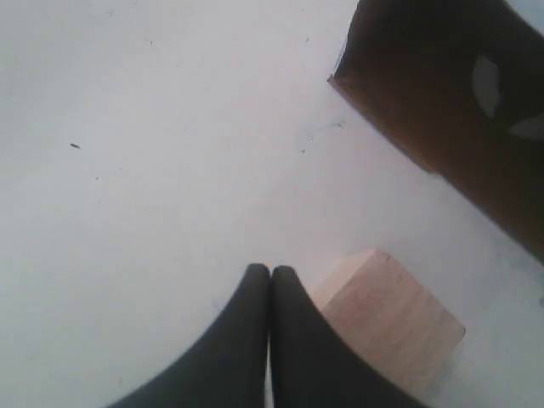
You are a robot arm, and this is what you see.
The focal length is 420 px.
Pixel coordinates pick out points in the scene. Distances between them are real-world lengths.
From the point at [266, 31] to the point at [252, 193] it is twelve centimetres.
The point at [54, 62] lies at roughly twenty-eight centimetres from the camera.
Relative to the camera, the point at [245, 330] sits at a depth of eight centimetres.
The distance of the point at [93, 98] from the point at [322, 263] is about eighteen centimetres.
The distance from the camera to the point at [266, 31] is thirty centimetres.
The image puts the point at [93, 98] at a depth of twenty-eight centimetres.
